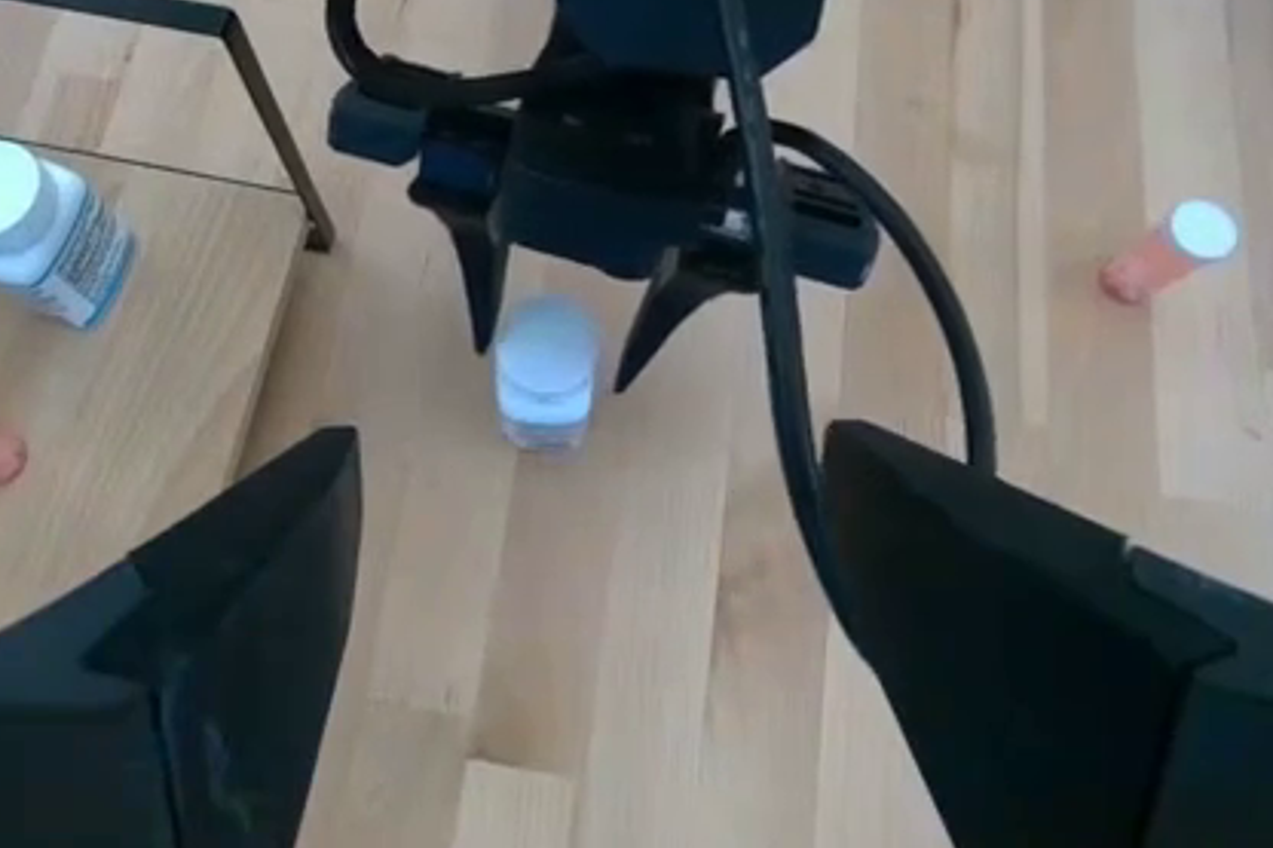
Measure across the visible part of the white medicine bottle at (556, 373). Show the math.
Actual size ≈ 3.7 cm
Endpoints: (497, 373), (595, 373)
Apparent size = 595 - 497 = 98 px
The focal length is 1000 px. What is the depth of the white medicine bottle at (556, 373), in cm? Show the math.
Distance = focal length · actual size / apparent size = 1000 · 3.7 / 98 = 37.8 cm
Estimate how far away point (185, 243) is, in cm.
43.9
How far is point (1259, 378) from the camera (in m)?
0.450
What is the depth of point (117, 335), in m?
0.424
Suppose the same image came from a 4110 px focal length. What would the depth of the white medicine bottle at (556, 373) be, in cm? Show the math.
Distance = focal length · actual size / apparent size = 4110 · 3.7 / 98 = 155.2 cm
